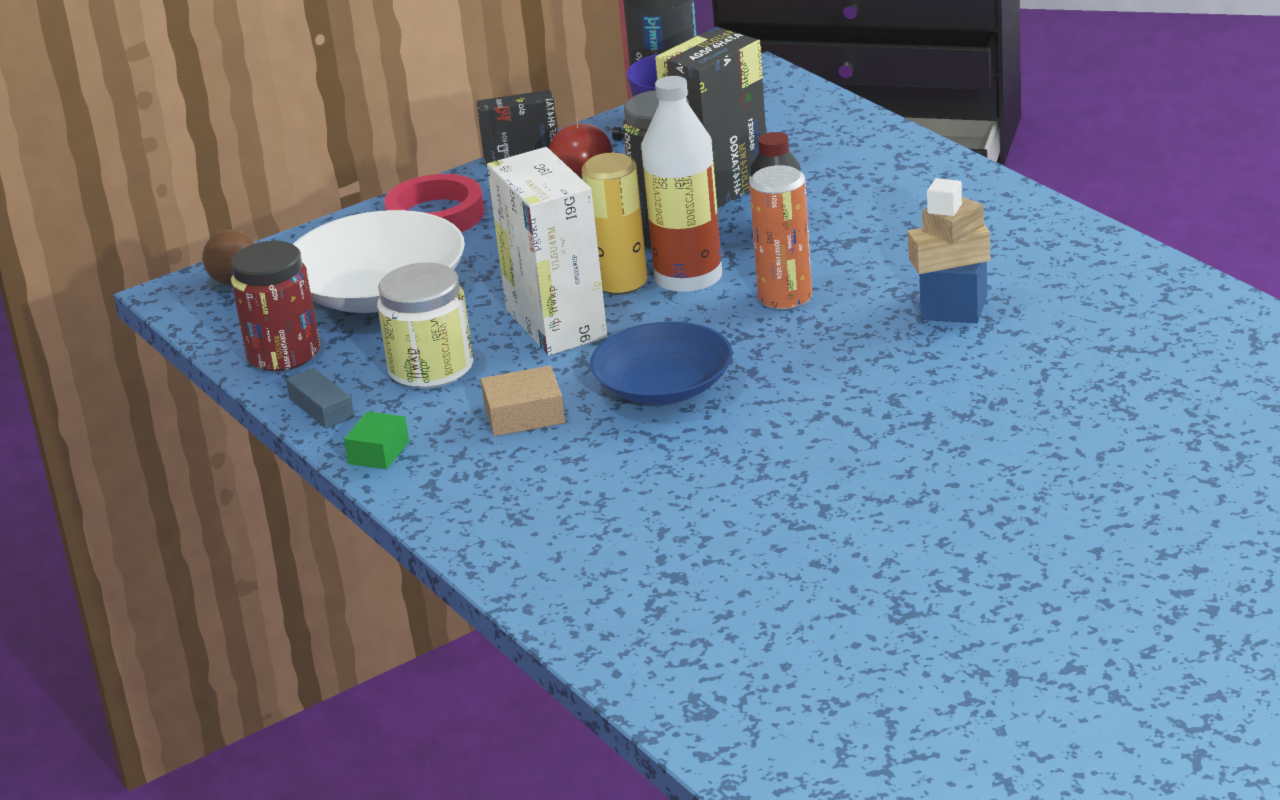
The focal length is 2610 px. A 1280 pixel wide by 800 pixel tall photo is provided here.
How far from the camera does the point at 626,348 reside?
2.455 m

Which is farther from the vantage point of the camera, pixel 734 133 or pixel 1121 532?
pixel 734 133

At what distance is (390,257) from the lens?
8.779 feet

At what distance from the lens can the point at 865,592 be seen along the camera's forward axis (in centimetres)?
212.1

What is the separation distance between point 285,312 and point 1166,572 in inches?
34.42

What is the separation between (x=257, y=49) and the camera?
3051 mm

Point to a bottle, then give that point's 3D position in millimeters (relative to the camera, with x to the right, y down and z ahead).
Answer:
[680, 193], at (39, -199, 2519)

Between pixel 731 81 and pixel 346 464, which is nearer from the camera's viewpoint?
pixel 346 464

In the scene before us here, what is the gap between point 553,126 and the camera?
111.83 inches

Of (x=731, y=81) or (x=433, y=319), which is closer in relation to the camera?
(x=433, y=319)

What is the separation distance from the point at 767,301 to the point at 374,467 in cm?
43.1

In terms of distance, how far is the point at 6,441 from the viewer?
163.43 inches

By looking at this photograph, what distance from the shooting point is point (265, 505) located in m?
3.318

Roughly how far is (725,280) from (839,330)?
0.156 meters

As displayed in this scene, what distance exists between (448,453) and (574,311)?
212 mm

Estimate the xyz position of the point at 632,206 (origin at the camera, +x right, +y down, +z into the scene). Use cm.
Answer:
(-0.7, -18.8, 253.7)

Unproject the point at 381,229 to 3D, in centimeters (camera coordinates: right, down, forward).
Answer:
(-26.6, -17.5, 268.7)

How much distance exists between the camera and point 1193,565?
2.113 m
